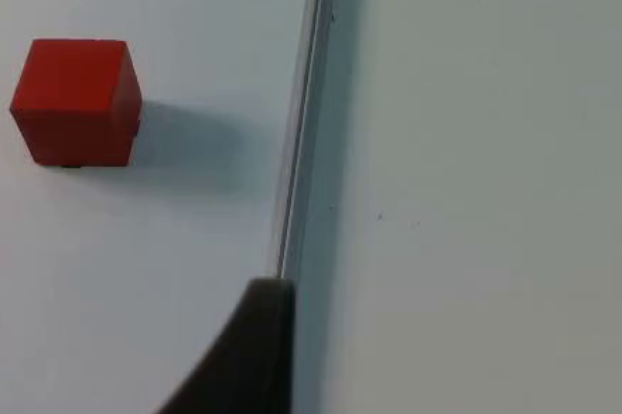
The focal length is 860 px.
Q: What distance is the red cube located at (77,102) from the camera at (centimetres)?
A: Approximately 43.2 centimetres.
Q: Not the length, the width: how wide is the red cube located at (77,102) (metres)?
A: Approximately 0.072 metres.
